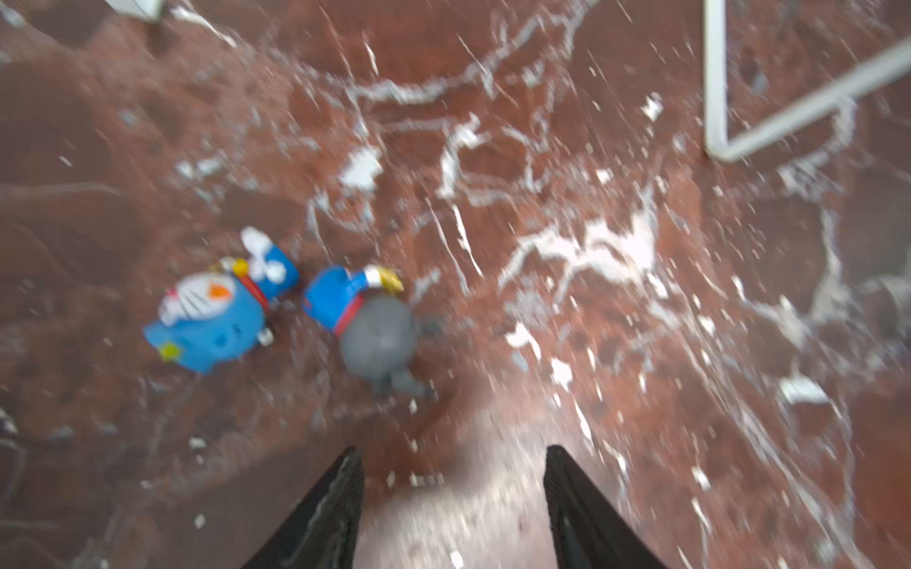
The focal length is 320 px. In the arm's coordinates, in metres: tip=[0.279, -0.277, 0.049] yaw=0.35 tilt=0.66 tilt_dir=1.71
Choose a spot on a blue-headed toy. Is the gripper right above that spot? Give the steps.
Blue-headed toy: at (210, 325)
Spot straight below the gripper: (435, 432)
Offset right in the picture ~ -0.075 m
Offset up in the picture ~ 0.040 m
Picture right, in the arm's axes = (cos(yaw), sin(yaw)) = (cos(0.35), sin(0.35)) = (0.939, 0.343)
Picture up, in the arm's axes = (-sin(yaw), cos(yaw)) = (-0.343, 0.939)
Move = offset right * picture right + offset up * picture up = -0.075 * (0.939, 0.343) + 0.040 * (-0.343, 0.939) = (-0.084, 0.012) m
Goal = tip + move = (0.279, -0.277) + (-0.084, 0.012) = (0.195, -0.265) m
Length of the move = sqrt((-0.084)**2 + 0.012**2) = 0.085 m
Lined up (within 0.02 m)? 0.085 >= 0.02, so no
